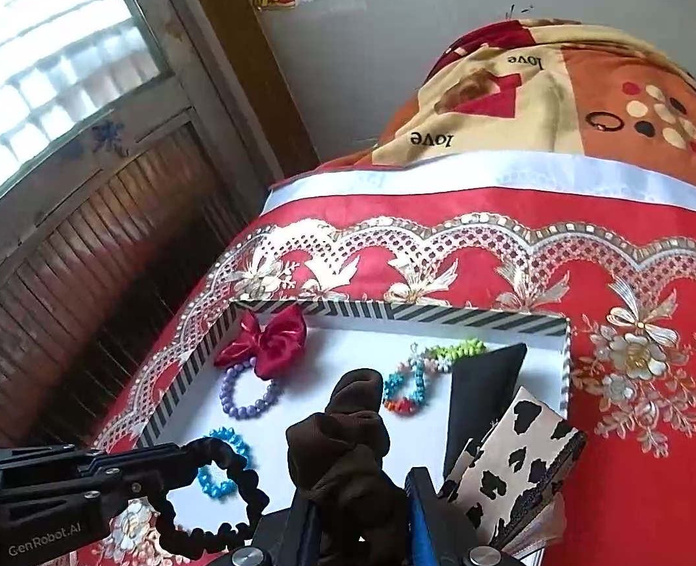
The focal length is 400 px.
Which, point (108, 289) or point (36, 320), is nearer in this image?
point (36, 320)

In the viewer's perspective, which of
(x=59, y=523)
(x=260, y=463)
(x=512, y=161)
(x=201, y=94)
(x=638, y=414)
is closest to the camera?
(x=59, y=523)

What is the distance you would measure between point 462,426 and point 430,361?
0.258 ft

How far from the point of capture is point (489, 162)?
41.5 cm

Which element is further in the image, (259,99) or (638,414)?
(259,99)

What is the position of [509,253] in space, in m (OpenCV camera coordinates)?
(0.150, -0.033, 0.361)

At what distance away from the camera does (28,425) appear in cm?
41.2

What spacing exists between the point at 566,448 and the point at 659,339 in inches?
10.64

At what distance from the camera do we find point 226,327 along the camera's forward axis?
0.41 m

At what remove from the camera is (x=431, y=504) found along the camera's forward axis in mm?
86

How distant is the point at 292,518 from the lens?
8.4cm

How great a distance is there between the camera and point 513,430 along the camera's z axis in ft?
0.31

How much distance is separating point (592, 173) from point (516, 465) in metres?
0.37

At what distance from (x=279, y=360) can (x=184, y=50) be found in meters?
0.64

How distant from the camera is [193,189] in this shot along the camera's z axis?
68.2 centimetres

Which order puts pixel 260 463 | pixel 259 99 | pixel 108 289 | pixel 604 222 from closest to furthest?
pixel 260 463 → pixel 604 222 → pixel 108 289 → pixel 259 99

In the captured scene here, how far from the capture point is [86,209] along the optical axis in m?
0.51

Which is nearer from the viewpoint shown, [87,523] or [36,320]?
[87,523]

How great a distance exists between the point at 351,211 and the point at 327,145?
46.0 cm

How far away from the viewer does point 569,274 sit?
330mm

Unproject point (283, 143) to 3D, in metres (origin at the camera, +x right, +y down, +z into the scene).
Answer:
(-0.135, -0.303, 0.826)

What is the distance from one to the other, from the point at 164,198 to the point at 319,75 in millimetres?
395

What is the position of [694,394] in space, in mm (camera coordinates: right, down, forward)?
(261, 65, 213)
